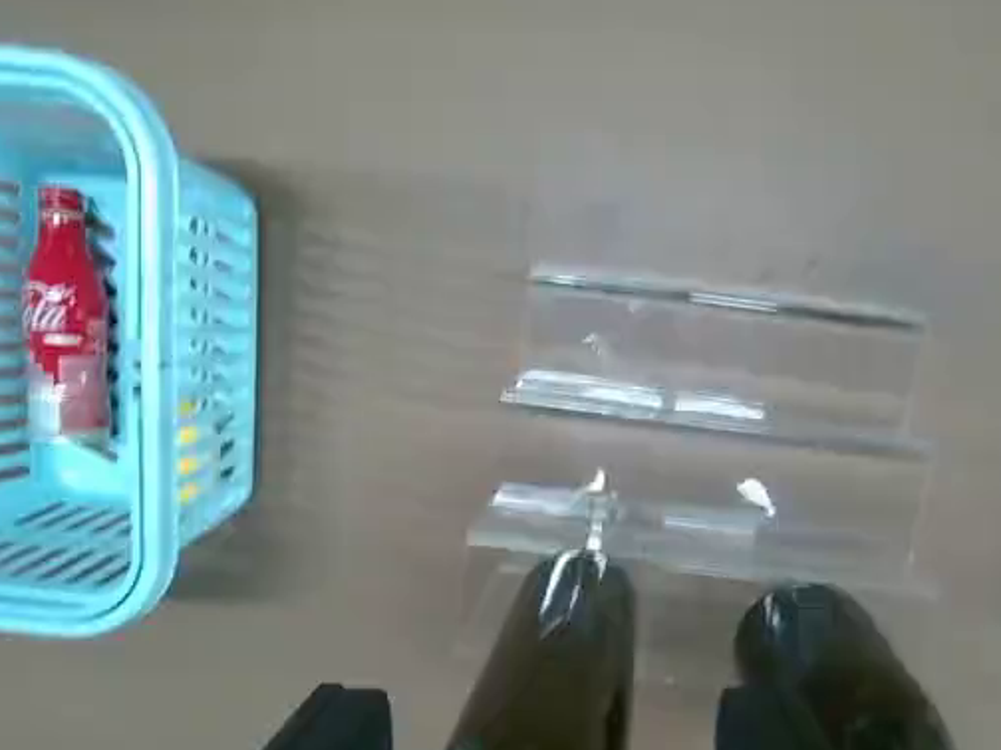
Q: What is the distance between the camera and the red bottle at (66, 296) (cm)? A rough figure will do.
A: about 55 cm
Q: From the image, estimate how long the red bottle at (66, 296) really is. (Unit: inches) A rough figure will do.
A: about 7 in
